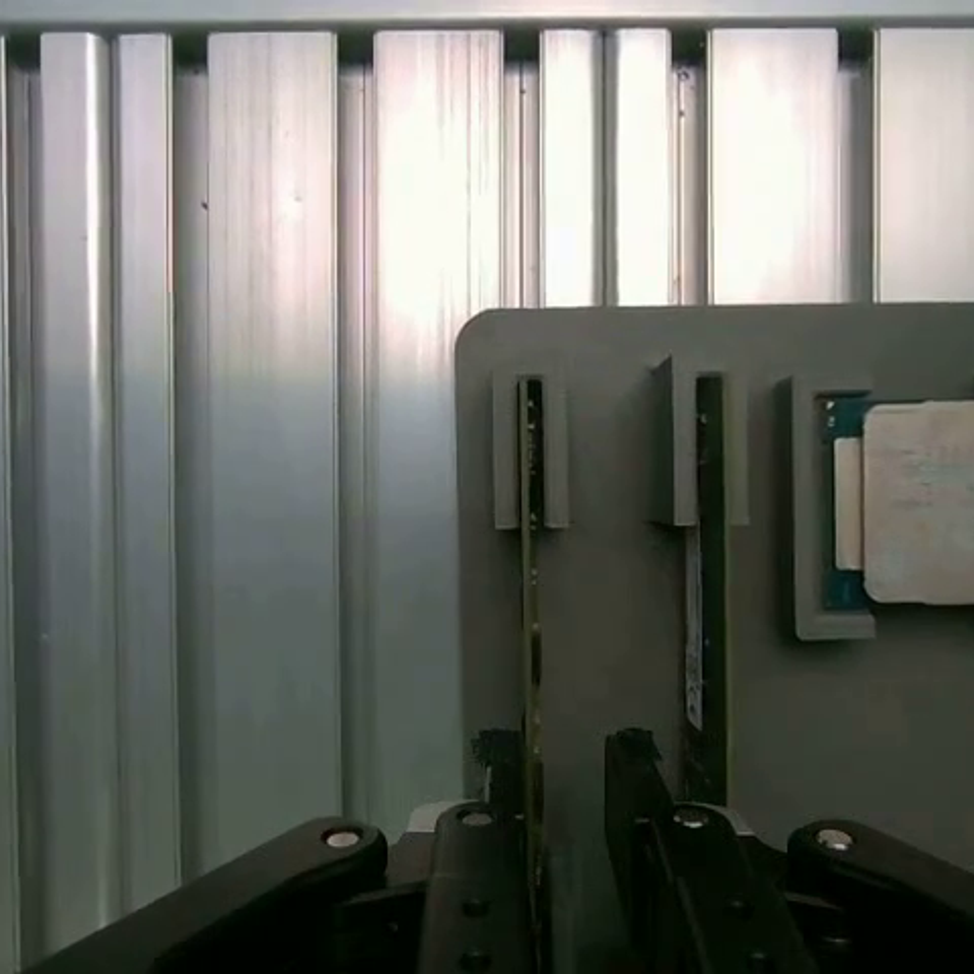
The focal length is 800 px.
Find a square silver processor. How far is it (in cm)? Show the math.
Location: (960, 498)
Opposite edges: (959, 402), (959, 603)
Size in the image = 603 - 402 = 201 px
Real size ≈ 4.3 cm
Distance = focal length * real size / size in the image = 800 * 4.3 / 201 = 17.1 cm
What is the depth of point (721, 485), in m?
0.157
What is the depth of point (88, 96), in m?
0.190
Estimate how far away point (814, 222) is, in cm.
18.9
